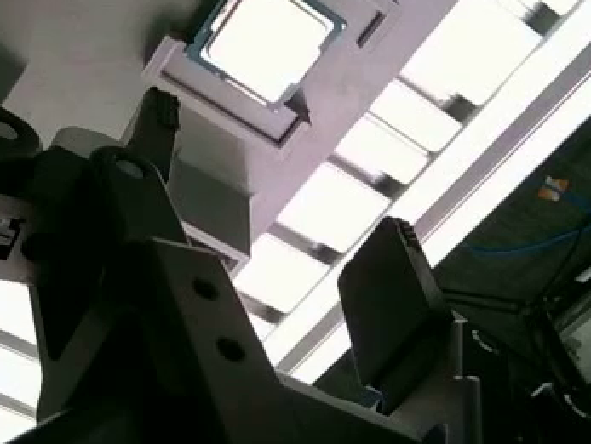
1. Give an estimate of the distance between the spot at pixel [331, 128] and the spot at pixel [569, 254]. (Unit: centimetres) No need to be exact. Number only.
126
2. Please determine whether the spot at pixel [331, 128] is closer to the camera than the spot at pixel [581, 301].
Yes.
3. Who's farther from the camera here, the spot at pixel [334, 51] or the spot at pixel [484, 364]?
spot at pixel [334, 51]
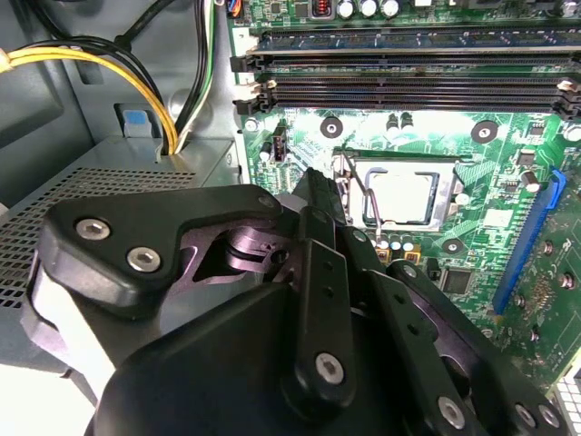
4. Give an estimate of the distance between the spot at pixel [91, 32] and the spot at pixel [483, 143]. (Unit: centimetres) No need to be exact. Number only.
21
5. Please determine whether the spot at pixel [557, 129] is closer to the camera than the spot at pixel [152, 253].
No.
